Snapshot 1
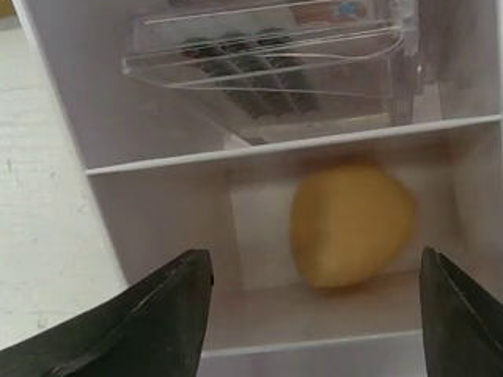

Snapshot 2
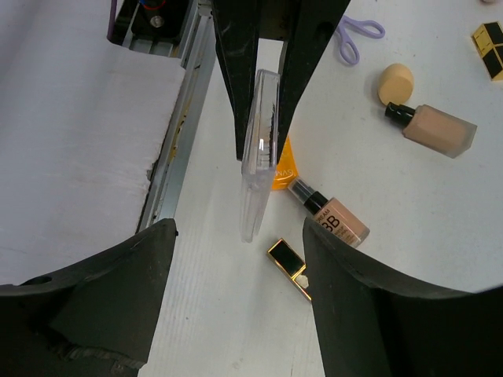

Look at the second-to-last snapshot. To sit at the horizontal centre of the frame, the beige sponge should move left.
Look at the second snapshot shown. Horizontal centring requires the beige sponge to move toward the left.
